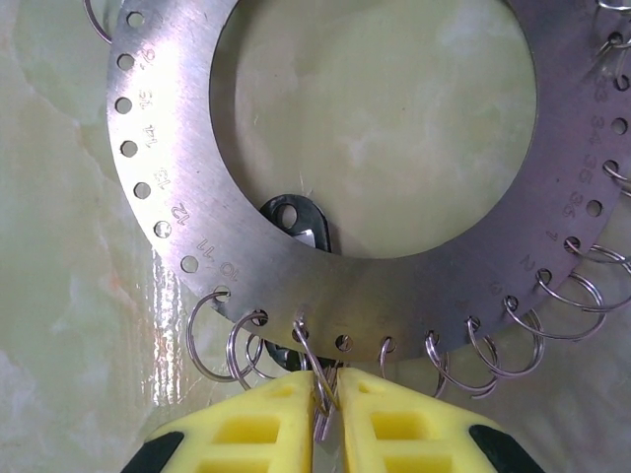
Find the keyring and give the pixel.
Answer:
[190, 342]

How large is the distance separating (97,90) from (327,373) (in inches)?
4.16

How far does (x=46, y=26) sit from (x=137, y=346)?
9.7 cm

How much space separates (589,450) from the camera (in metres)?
0.109

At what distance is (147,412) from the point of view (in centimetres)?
11.4

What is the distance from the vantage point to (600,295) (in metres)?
0.107

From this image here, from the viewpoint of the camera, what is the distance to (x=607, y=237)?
10.6 centimetres

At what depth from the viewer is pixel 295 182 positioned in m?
0.110

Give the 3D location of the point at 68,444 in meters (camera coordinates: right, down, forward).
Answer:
(-0.076, 0.063, 0.116)

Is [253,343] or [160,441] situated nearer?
[160,441]

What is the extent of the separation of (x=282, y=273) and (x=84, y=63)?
0.276ft

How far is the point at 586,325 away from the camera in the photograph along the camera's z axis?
0.354ft

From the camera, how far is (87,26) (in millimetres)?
110

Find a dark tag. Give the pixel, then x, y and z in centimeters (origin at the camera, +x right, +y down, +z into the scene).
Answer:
(299, 222), at (-0.5, -0.4, 10.7)

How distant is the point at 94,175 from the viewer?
11.2 cm

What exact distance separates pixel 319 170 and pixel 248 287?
3.8 cm

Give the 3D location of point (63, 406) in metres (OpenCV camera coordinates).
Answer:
(-0.077, 0.052, 0.116)

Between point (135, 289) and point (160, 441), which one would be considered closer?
point (160, 441)
